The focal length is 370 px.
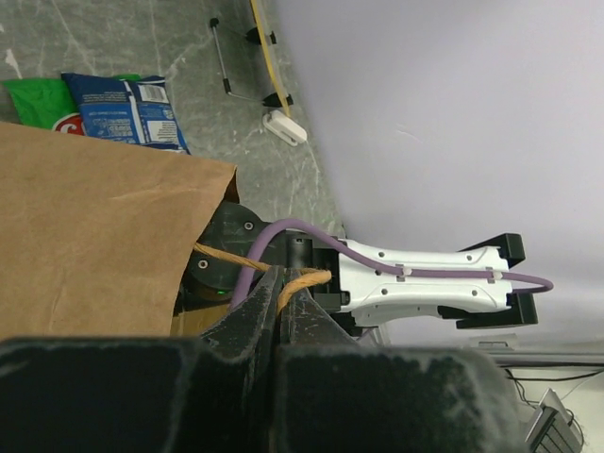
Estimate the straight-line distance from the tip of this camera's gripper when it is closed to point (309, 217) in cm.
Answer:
67.7

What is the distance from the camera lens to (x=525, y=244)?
2.504 ft

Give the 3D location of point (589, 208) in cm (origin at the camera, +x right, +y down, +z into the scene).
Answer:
(54.6, -4.0, 69.1)

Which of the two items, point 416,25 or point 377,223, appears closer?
point 416,25

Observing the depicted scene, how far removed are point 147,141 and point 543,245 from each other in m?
0.763

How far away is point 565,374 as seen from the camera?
0.785 m

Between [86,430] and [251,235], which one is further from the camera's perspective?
[251,235]

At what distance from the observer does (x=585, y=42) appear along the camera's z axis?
2.073 ft

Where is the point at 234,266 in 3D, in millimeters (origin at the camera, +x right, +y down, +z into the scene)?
(-41, 23, 226)

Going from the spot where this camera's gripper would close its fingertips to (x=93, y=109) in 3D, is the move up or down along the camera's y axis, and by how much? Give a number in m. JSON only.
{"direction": "up", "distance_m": 0.168}

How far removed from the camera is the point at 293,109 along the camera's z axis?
0.868m

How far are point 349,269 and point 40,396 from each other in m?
0.295

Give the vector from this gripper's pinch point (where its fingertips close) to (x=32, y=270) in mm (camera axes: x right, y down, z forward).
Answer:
(-115, -1, 6)

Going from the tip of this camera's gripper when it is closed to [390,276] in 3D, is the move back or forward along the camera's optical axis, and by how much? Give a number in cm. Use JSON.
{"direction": "forward", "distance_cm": 18.0}

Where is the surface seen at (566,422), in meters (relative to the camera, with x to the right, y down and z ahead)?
(0.579, 0.421, 0.797)

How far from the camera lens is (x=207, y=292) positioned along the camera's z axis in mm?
224

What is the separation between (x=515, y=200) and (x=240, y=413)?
32.81 inches

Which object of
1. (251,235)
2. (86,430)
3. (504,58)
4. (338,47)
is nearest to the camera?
(86,430)

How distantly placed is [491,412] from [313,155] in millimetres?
884

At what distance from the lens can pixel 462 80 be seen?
74.7 cm

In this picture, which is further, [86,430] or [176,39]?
[176,39]

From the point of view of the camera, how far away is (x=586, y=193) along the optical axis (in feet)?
2.257

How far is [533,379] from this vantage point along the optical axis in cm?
81.6

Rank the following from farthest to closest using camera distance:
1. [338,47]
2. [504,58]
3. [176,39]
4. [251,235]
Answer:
[338,47], [504,58], [176,39], [251,235]

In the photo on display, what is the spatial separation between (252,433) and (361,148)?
34.76 inches

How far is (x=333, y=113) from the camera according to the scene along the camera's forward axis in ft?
3.027

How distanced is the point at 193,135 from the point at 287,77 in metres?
0.373
